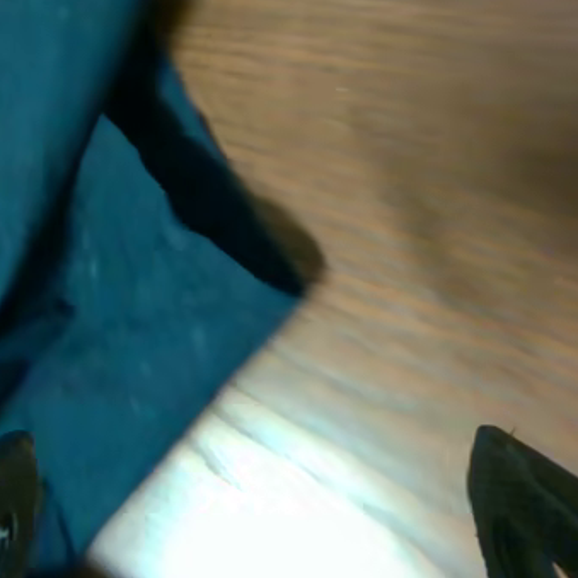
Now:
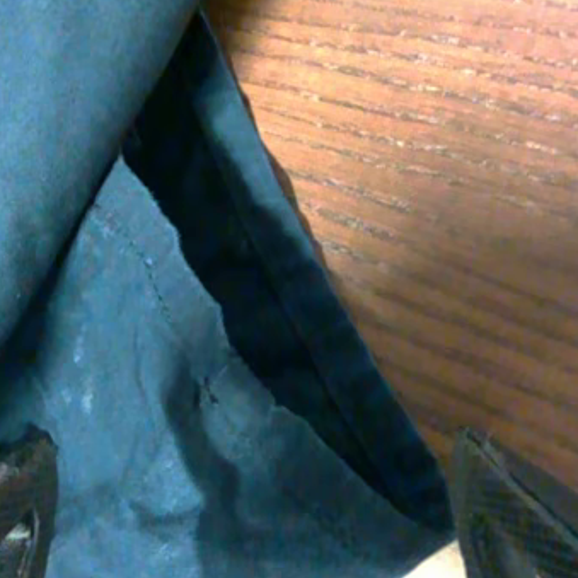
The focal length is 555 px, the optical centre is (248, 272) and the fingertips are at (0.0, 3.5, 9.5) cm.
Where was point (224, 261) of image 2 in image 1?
[168, 177]
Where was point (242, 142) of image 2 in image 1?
[179, 100]
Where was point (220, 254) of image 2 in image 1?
[168, 169]
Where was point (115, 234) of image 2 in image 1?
[103, 160]
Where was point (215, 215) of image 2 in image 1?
[165, 149]
